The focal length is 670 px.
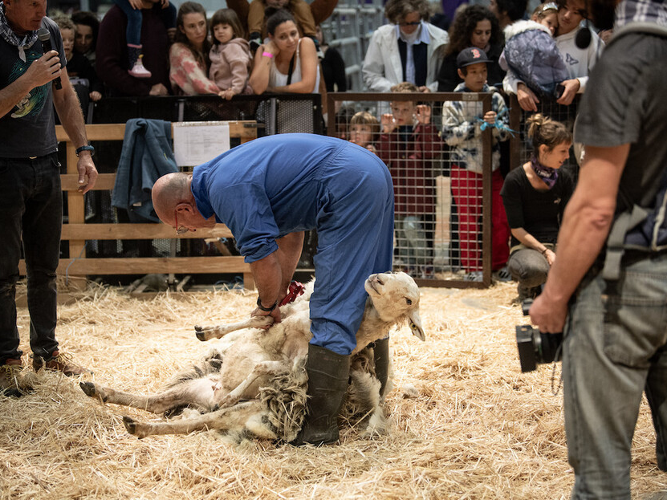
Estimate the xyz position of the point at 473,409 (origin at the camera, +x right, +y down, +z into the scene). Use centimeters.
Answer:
(79, 90, 380)

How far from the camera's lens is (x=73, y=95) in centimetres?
435

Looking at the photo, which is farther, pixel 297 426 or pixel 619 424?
pixel 297 426

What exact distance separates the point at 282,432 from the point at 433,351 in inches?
65.2

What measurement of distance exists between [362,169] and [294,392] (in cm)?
114

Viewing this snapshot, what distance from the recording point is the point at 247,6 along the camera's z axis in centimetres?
707

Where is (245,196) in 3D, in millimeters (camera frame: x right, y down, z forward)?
(-408, -248, 3113)

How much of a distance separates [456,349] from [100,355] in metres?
2.49

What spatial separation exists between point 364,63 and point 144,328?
11.5 ft

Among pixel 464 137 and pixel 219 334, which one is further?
pixel 464 137

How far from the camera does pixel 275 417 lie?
10.9ft

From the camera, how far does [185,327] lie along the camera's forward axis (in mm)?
5508

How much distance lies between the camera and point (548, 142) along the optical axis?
5.32m

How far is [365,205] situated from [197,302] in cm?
329

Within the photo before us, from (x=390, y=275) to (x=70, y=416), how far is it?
6.13 feet

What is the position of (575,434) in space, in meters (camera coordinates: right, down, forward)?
(0.73, 0.55, 2.02)

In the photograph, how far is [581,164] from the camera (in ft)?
6.41

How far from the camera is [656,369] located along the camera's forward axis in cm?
204

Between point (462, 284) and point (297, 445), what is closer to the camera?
point (297, 445)

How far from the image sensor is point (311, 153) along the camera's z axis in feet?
10.8

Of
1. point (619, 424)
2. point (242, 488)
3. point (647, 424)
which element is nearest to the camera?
point (619, 424)

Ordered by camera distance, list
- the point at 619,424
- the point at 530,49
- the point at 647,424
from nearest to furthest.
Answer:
the point at 619,424 < the point at 647,424 < the point at 530,49

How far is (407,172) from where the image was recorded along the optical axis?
6.59 m
